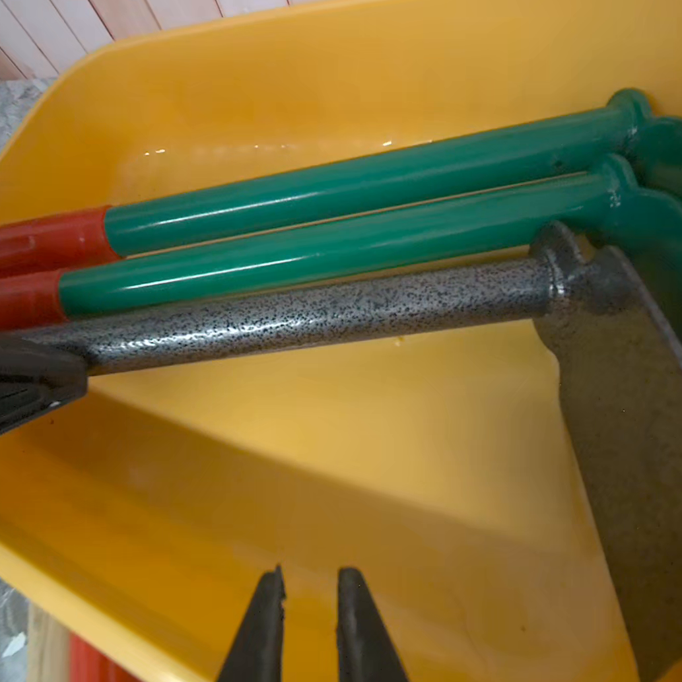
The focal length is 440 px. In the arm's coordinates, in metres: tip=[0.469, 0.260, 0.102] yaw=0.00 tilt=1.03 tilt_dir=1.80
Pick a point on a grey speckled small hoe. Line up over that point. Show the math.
Grey speckled small hoe: pixel (322, 317)
Going straight down, the gripper lands at: (391, 606)
Offset right in the image ≈ -0.006 m
Offset up in the image ≈ 0.081 m
Image right, in the arm's axes = (cos(yaw), sin(yaw)) = (cos(0.00), sin(0.00)) = (1.000, 0.000)
Image up, in the arm's axes = (-sin(yaw), cos(yaw)) = (0.000, 1.000)
Move = offset right · image right + offset up · image up = -0.006 · (1.000, 0.000) + 0.081 · (0.000, 1.000) = (-0.006, 0.081) m
New position = tip + move = (0.469, 0.260) + (-0.006, 0.081) = (0.463, 0.341) m
Distance to move = √((-0.006)² + 0.081²) = 0.081 m
Already lined up (within 0.02 m)? 0.081 ≥ 0.02, so no
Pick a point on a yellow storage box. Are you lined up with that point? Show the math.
Yellow storage box: pixel (389, 30)
Going straight down, the gripper lands at: (391, 606)
Offset right in the image ≈ 0.031 m
Offset up in the image ≈ 0.219 m
Image right, in the arm's axes = (cos(yaw), sin(yaw)) = (cos(0.00), sin(0.00)) = (1.000, 0.000)
Image up, in the arm's axes = (-sin(yaw), cos(yaw)) = (0.000, 1.000)
Move = offset right · image right + offset up · image up = 0.031 · (1.000, 0.000) + 0.219 · (0.000, 1.000) = (0.031, 0.219) m
New position = tip + move = (0.469, 0.260) + (0.031, 0.219) = (0.500, 0.479) m
Distance to move = √(0.031² + 0.219²) = 0.221 m
Lined up (within 0.02 m)? 0.221 ≥ 0.02, so no
